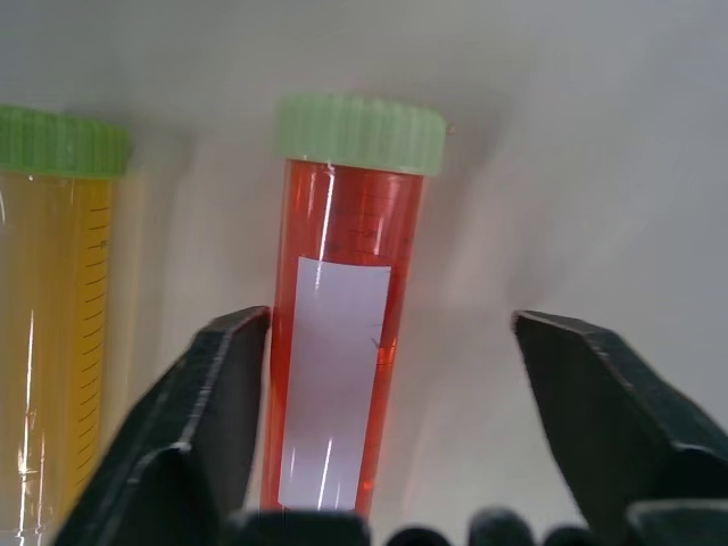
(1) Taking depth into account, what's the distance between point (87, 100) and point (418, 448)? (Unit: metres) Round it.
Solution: Around 0.12 metres.
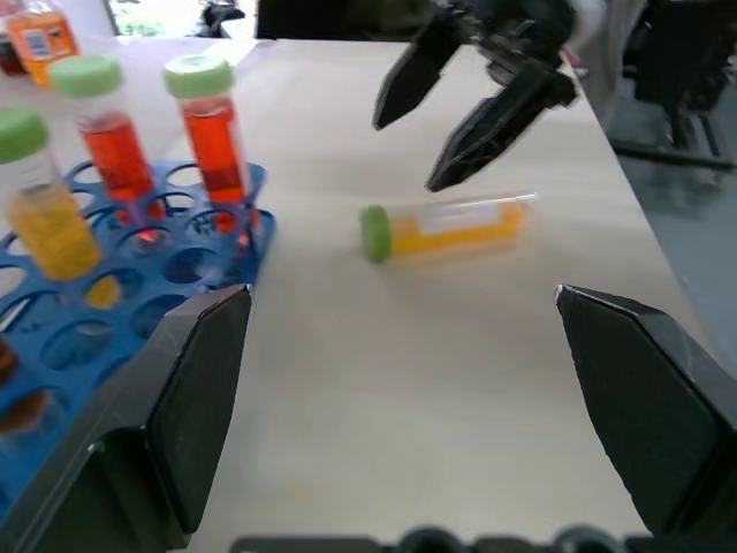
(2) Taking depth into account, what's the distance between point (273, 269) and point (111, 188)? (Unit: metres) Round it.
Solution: Around 0.11 metres.
